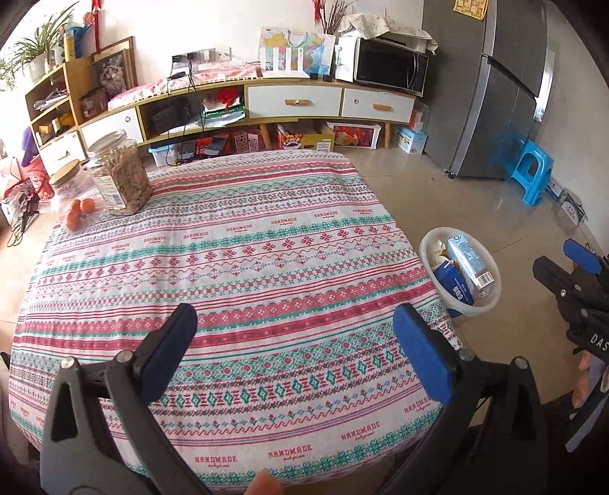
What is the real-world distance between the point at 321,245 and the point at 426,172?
3.977ft

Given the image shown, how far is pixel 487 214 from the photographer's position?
3.188 feet

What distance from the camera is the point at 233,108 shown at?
3.230ft

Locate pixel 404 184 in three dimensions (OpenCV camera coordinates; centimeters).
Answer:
(55.4, -27.8, 107.3)

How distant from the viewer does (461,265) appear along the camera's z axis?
0.336 meters

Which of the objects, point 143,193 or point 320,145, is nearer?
point 143,193

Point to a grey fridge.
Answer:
(495, 95)

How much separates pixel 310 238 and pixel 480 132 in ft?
4.357

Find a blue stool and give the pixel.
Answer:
(533, 175)

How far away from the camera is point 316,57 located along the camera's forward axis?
1.017 meters

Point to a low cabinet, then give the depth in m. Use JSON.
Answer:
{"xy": [293, 103], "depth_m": 1.014}

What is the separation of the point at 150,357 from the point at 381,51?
1.330m

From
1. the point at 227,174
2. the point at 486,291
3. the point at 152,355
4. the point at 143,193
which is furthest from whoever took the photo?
the point at 227,174

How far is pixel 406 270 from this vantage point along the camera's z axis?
31.9 centimetres

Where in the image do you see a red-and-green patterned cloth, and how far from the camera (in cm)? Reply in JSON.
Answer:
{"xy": [247, 248], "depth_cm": 33.4}

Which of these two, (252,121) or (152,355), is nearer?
(152,355)

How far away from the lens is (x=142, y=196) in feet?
1.259

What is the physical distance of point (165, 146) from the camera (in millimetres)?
1011

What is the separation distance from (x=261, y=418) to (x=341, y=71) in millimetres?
1393

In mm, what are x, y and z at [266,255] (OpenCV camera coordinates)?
(-39, 22, 322)

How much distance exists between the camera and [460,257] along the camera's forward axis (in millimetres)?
337
